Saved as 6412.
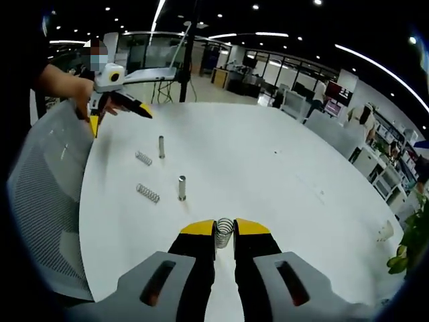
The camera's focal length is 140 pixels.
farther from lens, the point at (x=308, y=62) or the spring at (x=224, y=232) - the point at (x=308, y=62)
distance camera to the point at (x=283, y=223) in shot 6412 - 25.8 cm
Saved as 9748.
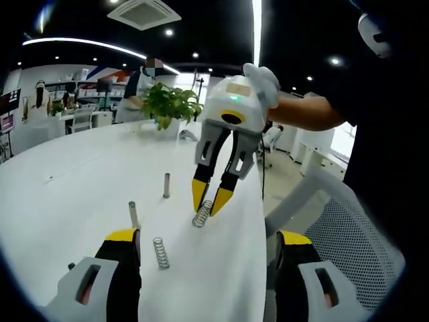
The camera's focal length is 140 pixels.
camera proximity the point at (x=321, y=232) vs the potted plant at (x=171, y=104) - the point at (x=321, y=232)
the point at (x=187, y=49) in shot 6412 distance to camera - 55.5 cm
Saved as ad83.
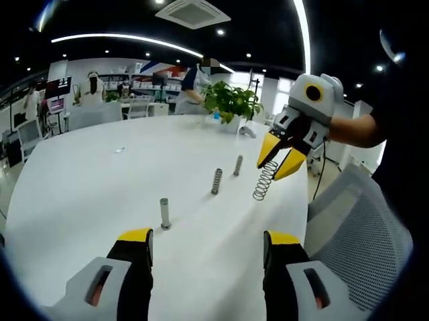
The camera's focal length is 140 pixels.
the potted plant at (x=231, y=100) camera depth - 77.5 cm
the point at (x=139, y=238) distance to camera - 8.4 cm
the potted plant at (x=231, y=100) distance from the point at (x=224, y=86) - 12.2 cm
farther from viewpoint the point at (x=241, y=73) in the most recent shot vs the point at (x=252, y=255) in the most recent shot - the point at (x=241, y=73) in the most recent shot
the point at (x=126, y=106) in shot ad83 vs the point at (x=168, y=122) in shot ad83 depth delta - 141.7 cm
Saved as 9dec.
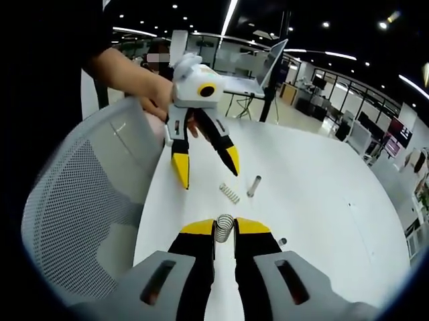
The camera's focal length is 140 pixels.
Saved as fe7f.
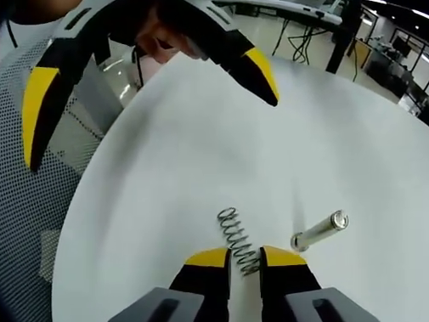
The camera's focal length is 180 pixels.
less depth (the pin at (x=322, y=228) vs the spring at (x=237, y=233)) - the pin
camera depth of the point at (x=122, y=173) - 15.8 cm
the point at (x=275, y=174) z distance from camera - 16.2 cm
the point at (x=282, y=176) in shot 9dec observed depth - 36.9 cm
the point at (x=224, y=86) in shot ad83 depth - 79.4 cm
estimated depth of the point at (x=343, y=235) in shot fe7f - 12.2 cm
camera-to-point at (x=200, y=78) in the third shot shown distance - 128.6 cm
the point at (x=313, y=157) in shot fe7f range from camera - 17.7 cm
